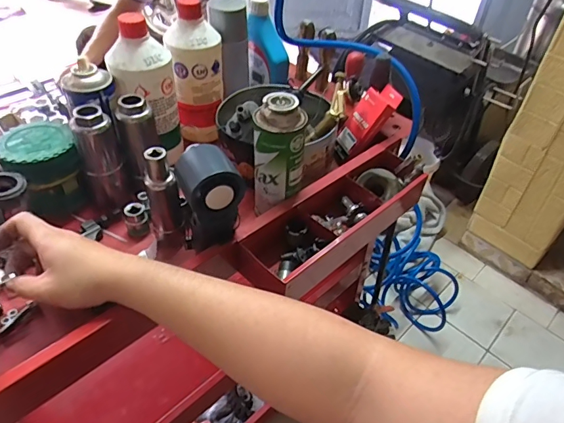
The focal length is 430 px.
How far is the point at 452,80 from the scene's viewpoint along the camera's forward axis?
1.292m

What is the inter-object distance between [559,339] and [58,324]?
143.2 cm

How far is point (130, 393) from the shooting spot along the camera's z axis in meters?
0.734

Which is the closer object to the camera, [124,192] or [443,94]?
[124,192]

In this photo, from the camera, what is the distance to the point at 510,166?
4.182 feet

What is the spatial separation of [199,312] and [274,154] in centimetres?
23.0

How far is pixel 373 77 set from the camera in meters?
0.721

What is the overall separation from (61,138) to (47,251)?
0.741ft

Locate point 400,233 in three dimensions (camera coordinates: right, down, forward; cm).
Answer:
(41.9, 7.8, 151.0)

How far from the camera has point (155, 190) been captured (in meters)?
0.530

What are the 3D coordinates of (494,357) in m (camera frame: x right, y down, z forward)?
(0.629, 0.431, 1.247)

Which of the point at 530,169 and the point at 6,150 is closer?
the point at 6,150

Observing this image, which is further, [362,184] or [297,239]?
[362,184]

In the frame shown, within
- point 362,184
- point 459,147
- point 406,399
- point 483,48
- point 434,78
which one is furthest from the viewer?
point 459,147

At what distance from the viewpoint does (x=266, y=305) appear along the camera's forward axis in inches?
14.78

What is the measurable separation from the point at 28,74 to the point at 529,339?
2.272 meters

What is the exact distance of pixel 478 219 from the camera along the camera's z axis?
145.4cm

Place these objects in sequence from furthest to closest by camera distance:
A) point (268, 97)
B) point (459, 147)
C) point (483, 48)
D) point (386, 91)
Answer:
1. point (459, 147)
2. point (483, 48)
3. point (386, 91)
4. point (268, 97)

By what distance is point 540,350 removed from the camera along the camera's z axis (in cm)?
133.0

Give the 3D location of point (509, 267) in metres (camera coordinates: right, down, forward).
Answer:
(0.796, 0.194, 1.473)

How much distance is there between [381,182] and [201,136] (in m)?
0.311

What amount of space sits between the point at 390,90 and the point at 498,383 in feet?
1.749

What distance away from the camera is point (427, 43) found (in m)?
1.340
